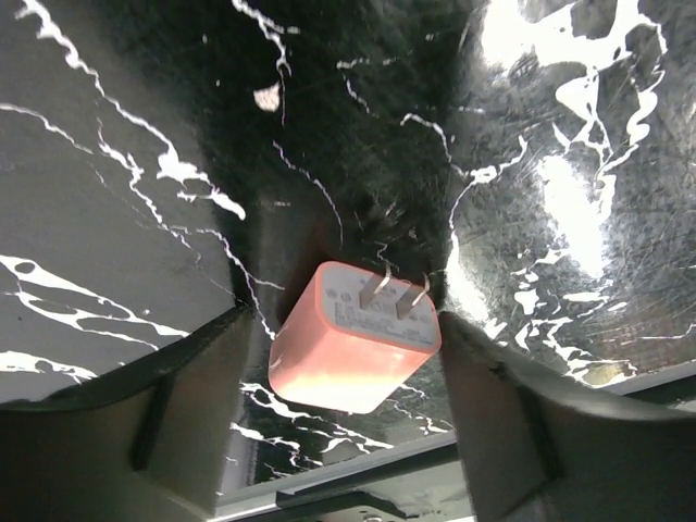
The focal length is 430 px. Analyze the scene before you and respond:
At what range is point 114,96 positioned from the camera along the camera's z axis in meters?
0.092

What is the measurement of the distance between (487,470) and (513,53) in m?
0.093

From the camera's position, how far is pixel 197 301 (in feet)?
0.472

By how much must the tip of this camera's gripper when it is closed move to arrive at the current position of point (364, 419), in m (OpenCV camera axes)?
(0.010, 0.059, 0.067)

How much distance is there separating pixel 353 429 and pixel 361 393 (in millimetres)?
96

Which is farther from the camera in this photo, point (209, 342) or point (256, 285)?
point (256, 285)

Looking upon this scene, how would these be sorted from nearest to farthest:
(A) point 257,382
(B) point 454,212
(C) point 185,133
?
(C) point 185,133 → (B) point 454,212 → (A) point 257,382

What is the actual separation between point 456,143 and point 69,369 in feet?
0.566

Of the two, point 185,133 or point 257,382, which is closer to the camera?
point 185,133

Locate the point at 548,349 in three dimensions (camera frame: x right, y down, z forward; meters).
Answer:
(0.082, 0.035, 0.175)

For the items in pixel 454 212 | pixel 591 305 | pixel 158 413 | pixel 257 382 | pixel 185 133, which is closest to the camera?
pixel 158 413

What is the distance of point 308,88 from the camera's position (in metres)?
0.093

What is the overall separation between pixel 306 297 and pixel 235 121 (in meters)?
0.056

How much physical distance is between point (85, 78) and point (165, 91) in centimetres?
1.6

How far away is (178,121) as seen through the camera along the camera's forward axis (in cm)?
9.7

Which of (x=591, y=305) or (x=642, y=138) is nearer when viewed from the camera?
(x=642, y=138)

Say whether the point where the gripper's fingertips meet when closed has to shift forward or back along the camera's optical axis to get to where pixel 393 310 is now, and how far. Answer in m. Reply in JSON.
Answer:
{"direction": "back", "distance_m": 0.018}

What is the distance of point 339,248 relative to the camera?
5.04 inches

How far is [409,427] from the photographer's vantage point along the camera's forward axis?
22.6cm

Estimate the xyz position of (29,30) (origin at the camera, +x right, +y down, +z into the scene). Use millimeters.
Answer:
(-63, -46, 82)

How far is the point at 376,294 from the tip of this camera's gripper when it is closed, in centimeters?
2.3

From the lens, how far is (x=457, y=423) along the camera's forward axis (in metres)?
0.125

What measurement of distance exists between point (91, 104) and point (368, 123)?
6.2 cm

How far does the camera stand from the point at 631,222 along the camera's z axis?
12.5cm

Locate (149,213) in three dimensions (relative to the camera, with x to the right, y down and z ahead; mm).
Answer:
(-55, -14, 116)

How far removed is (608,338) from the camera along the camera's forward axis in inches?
6.73

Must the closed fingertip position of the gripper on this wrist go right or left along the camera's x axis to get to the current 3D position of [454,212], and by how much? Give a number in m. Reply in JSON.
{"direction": "right", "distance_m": 0.031}
